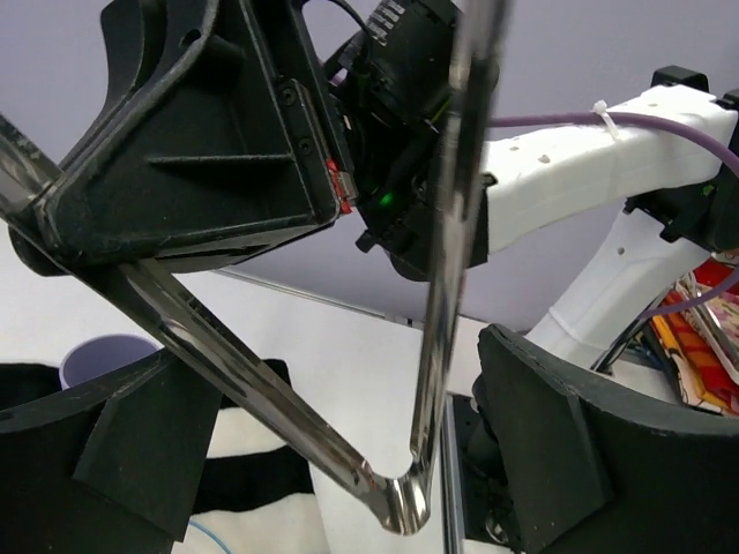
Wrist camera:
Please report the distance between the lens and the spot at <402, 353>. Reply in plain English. The depth of the spot at <402, 353> is 665mm.
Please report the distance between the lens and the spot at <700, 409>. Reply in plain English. The depth of the spot at <700, 409> is 682mm.
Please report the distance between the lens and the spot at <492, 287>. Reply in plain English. The depth of the spot at <492, 287> is 754mm.
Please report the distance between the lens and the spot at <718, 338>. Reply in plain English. The depth of the spot at <718, 338> is 698mm.
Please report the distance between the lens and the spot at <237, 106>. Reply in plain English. The depth of the spot at <237, 106> is 152mm.
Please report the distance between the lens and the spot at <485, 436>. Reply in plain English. The depth of the spot at <485, 436> is 502mm.
